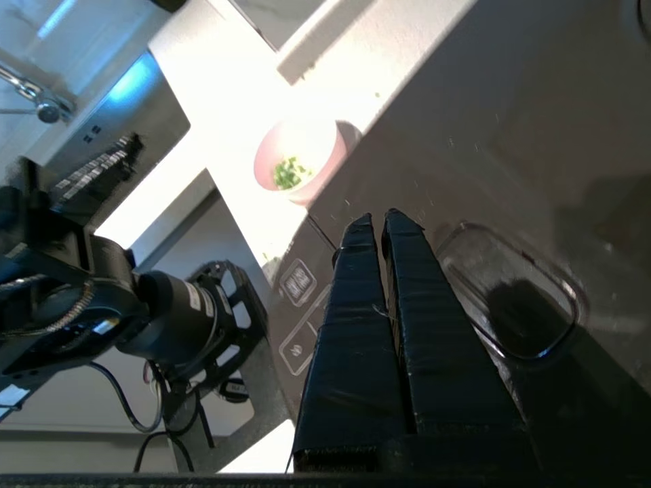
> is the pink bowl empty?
no
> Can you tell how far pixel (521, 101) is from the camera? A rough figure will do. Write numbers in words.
One hundred seventy-three millimetres.
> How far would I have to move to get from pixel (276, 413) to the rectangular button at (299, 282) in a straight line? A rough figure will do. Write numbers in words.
Two hundred fifty-two millimetres.
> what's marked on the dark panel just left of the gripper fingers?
light square outlines with symbols inside
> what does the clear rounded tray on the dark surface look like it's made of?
transparent plastic or glass
